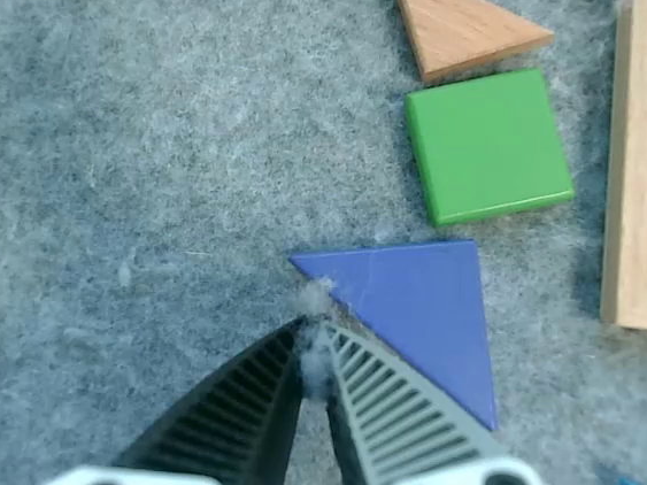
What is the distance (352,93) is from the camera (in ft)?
0.472

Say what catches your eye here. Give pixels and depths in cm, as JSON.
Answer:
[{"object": "dark blue triangle", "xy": [421, 305], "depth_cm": 12.6}]

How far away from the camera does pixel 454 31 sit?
0.439 feet

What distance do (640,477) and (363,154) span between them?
106 mm

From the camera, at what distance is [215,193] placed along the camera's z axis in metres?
0.145

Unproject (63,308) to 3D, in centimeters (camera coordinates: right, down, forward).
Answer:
(-7.2, 1.8, 14.6)

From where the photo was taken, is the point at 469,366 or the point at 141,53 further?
the point at 141,53

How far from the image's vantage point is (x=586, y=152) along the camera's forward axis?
13.4 centimetres

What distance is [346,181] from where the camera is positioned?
0.141 meters

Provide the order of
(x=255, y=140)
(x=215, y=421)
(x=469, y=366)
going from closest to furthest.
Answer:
(x=215, y=421)
(x=469, y=366)
(x=255, y=140)

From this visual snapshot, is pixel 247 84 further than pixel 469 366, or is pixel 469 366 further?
pixel 247 84

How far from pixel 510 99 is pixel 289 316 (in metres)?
0.080

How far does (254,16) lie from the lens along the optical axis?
150 mm

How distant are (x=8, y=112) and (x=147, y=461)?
123mm

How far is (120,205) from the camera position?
14.8 centimetres

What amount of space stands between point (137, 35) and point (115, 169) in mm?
40

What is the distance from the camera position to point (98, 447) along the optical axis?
14.0 cm

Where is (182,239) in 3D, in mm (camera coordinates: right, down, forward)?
(-39, -1, 144)
